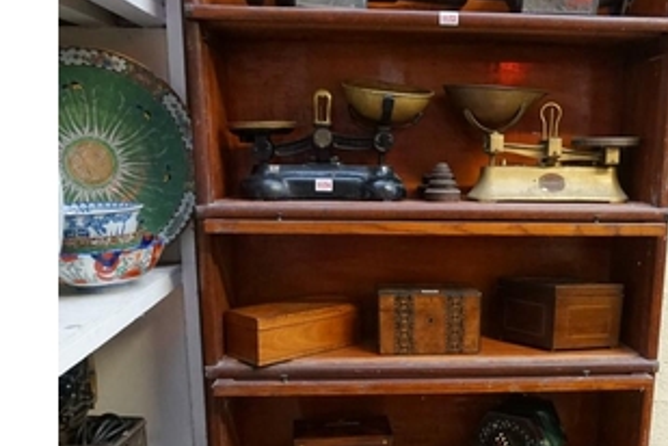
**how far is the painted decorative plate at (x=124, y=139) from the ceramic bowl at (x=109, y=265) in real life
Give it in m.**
~0.32 m

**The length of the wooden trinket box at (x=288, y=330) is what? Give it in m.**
Somewhere around 0.24 m.

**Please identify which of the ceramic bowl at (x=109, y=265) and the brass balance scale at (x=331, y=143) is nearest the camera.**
I'd say the ceramic bowl.

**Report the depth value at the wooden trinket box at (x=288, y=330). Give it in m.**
I'd estimate 1.59 m.

